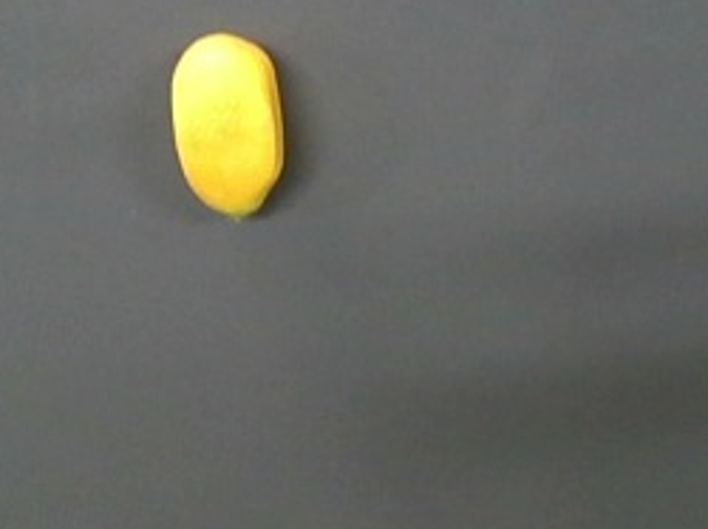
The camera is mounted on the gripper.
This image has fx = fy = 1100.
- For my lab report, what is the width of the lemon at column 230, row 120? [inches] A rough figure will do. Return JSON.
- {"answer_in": 2}
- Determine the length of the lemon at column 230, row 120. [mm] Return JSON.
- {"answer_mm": 85}
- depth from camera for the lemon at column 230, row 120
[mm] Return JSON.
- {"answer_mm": 501}
